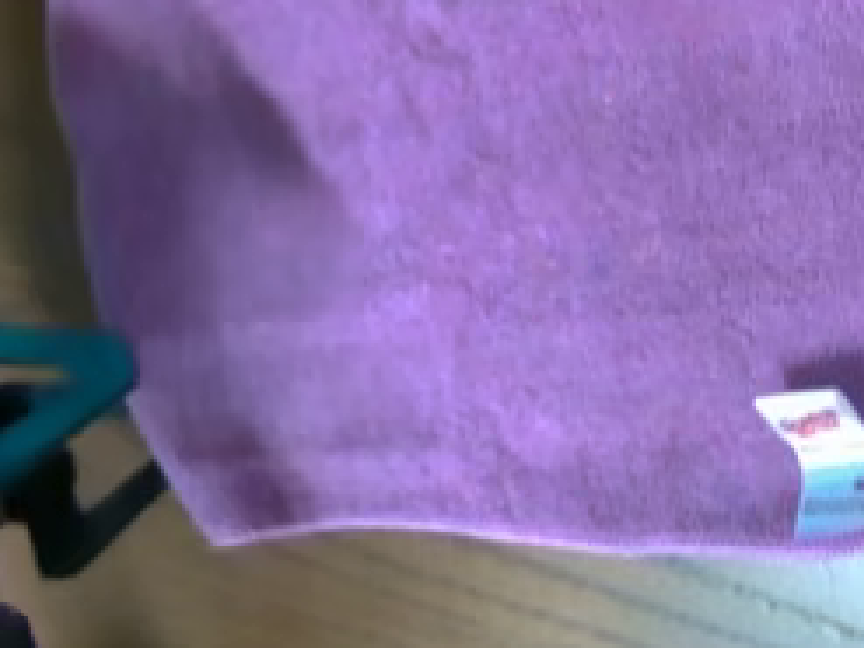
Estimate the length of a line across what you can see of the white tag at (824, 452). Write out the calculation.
Real span ~ 3.2 cm
Endpoints: (807, 394), (848, 535)
Span in pixels = sqrt((848 - 807)**2 + (535 - 394)**2) = 147 px
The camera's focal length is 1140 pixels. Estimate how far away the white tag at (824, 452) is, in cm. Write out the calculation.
Depth = focal length * real span / span in pixels = 1140 * 3.2 / 147 = 24.8 cm
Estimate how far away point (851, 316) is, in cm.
24.5
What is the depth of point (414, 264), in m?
0.314
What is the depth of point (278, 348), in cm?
35.4
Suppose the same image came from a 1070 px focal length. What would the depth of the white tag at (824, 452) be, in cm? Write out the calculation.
Depth = focal length * real span / span in pixels = 1070 * 3.2 / 147 = 23.3 cm
